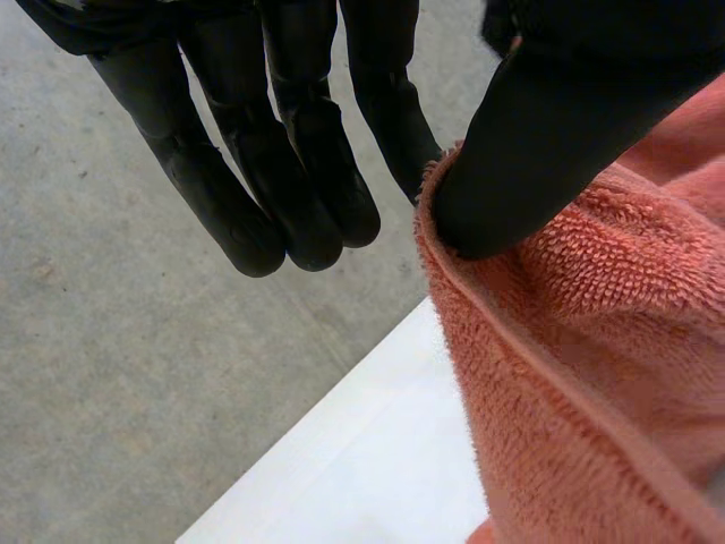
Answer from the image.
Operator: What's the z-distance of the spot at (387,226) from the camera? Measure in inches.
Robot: About 33.0 inches.
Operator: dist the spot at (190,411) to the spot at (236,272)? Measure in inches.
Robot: I'd say 8.6 inches.
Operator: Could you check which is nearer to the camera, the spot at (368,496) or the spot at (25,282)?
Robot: the spot at (368,496)
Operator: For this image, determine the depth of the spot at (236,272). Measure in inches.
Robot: 27.6 inches.
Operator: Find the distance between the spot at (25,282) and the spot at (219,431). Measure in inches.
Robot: It's about 13.1 inches.
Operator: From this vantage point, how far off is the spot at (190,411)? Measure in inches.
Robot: The camera is 26.0 inches from the spot at (190,411).
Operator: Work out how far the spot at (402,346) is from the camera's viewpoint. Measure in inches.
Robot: The spot at (402,346) sits about 29.5 inches away.
